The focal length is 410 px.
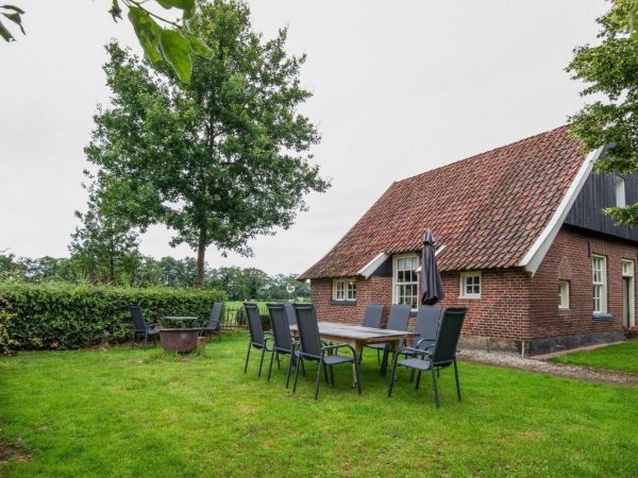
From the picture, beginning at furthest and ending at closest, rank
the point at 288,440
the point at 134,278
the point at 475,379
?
the point at 134,278 > the point at 475,379 > the point at 288,440

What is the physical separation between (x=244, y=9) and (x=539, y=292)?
57.4ft

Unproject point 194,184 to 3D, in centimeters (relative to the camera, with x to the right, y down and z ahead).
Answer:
(-530, -232, 1753)

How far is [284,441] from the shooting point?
4.31 metres

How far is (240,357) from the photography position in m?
9.72

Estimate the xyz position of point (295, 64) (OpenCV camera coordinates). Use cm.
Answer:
(-119, -867, 2047)

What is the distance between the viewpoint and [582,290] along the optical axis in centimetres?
1196

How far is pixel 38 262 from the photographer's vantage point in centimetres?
4719

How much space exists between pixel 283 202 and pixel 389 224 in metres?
5.35

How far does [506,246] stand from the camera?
34.8 feet

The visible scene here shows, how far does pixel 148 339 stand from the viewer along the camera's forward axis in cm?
1241

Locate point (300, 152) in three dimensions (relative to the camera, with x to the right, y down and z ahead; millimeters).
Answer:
(-919, -4282, 20406)

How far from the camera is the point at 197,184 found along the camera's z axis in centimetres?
1758

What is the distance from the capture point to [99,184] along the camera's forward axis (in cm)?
2109

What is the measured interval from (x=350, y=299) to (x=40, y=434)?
39.3 feet

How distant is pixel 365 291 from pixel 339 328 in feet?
22.6

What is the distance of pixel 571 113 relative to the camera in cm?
909

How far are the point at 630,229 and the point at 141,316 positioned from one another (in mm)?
15725

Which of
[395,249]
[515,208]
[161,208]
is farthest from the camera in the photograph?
[161,208]

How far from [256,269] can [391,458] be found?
59.8 metres

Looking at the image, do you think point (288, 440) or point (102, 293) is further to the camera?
point (102, 293)

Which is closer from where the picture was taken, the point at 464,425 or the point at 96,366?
the point at 464,425

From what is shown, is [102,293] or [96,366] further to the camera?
[102,293]
